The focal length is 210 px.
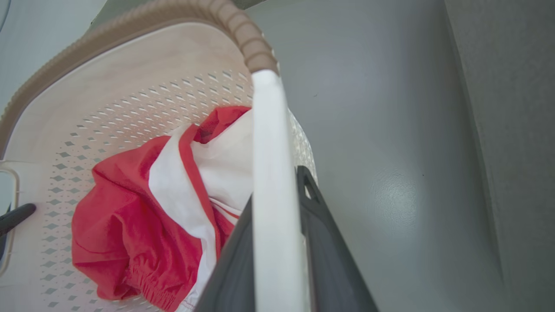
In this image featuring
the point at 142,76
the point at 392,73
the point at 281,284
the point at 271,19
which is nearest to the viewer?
the point at 281,284

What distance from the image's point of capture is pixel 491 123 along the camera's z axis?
0.17m

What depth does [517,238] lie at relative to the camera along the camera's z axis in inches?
5.86

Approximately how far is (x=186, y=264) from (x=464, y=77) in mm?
289

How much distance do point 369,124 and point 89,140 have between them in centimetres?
28.3

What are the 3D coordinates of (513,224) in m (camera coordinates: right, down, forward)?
(0.171, 0.051, 0.151)

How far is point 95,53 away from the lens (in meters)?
0.13

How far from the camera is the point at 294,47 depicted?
0.841 feet

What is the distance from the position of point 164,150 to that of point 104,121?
0.08 meters

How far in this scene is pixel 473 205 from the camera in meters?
0.17

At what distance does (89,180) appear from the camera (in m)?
0.23

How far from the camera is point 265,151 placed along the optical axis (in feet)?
0.23

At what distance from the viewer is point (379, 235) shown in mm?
187

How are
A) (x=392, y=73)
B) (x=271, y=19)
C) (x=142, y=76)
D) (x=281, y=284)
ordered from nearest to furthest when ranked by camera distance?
(x=281, y=284)
(x=142, y=76)
(x=392, y=73)
(x=271, y=19)

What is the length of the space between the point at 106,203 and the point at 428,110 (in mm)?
309

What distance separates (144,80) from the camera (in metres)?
0.16

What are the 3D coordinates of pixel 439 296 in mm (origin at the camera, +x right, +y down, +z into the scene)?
(125, 111, 164)

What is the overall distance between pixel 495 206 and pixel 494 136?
55mm

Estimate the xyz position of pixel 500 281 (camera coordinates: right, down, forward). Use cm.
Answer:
(16.3, 9.4, 15.2)

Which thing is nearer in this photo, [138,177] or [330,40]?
[138,177]

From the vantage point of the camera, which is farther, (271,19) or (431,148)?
(271,19)

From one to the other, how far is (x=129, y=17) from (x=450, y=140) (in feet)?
0.80
